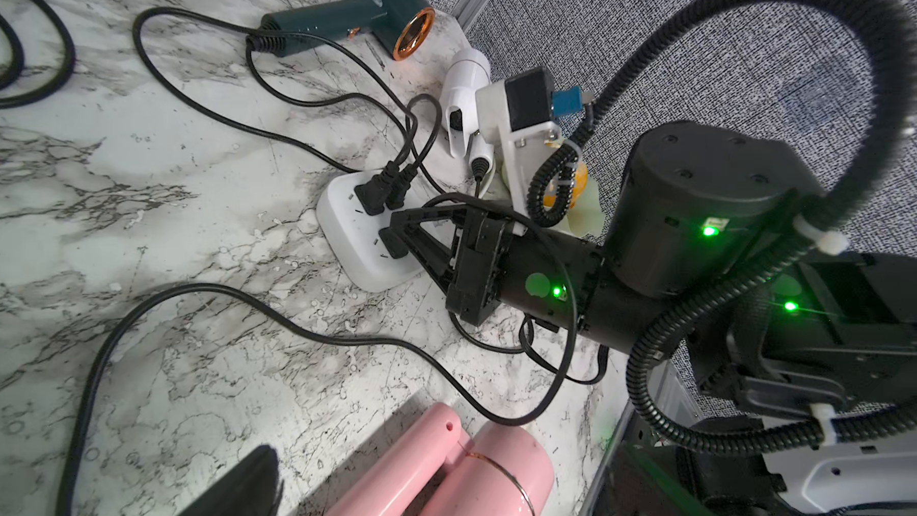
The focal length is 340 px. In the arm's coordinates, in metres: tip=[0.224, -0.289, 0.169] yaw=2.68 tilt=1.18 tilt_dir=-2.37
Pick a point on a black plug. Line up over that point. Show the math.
Black plug: pixel (372, 192)
Where the gripper would land: (272, 488)
Error right in the picture ≈ 0.012 m
Error up in the picture ≈ 0.183 m
Picture right, in the arm's axes = (cos(yaw), sin(yaw)) = (cos(2.68), sin(2.68)) = (-0.895, 0.445)
Picture up, in the arm's axes = (-sin(yaw), cos(yaw)) = (-0.445, -0.895)
Move = error right · picture right + error up · picture up = 0.012 · (-0.895, 0.445) + 0.183 · (-0.445, -0.895) = (-0.092, -0.158) m
New position = tip + move = (0.224, -0.289) + (-0.092, -0.158) = (0.132, -0.447) m
Length of the move = √((-0.092)² + (-0.158)²) = 0.183 m
Lined up to begin with (within 0.02 m)? 0.183 ≥ 0.02, so no
